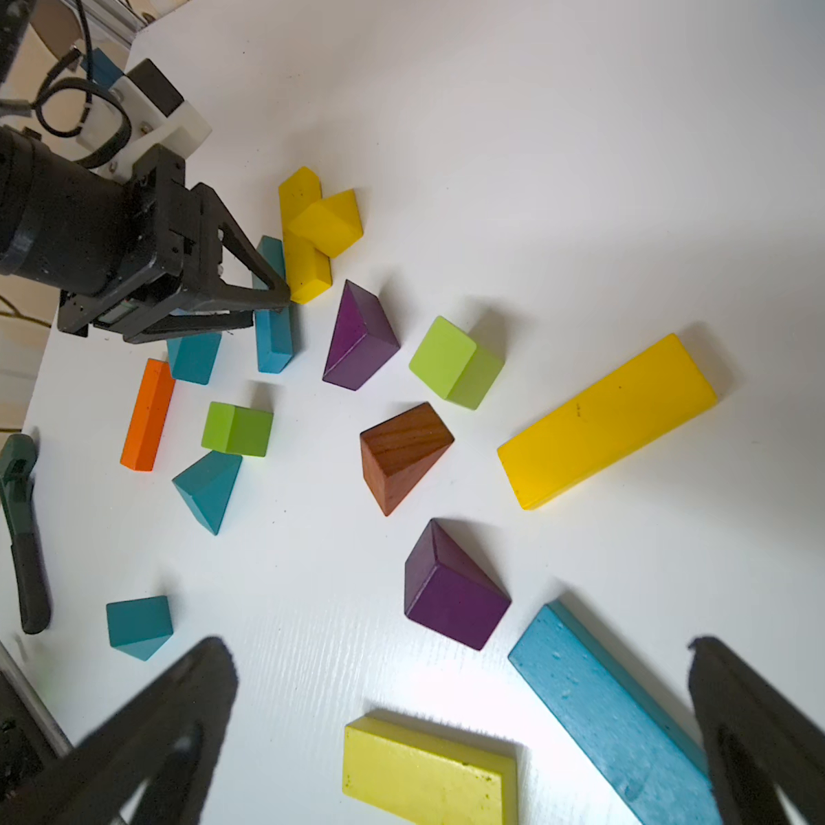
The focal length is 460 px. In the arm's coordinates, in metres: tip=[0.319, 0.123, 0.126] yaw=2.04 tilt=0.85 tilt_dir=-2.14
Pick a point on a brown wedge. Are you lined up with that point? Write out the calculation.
Brown wedge: pixel (405, 458)
Going straight down, the gripper lands at: (596, 596)
Gap right in the picture: about -0.086 m
Gap up in the picture: about 0.057 m
Picture right, in the arm's axes = (cos(yaw), sin(yaw)) = (cos(2.04), sin(2.04)) = (-0.452, 0.892)
Picture up, in the arm's axes = (-sin(yaw), cos(yaw)) = (-0.892, -0.452)
Move = gap right * picture right + gap up * picture up = -0.086 * (-0.452, 0.892) + 0.057 * (-0.892, -0.452) = (-0.012, -0.102) m
Goal = tip + move = (0.319, 0.123) + (-0.012, -0.102) = (0.307, 0.021) m
Distance to move = sqrt((-0.012)^2 + (-0.102)^2) = 0.103 m
Lined up (within 0.02 m)? 0.103 >= 0.02, so no
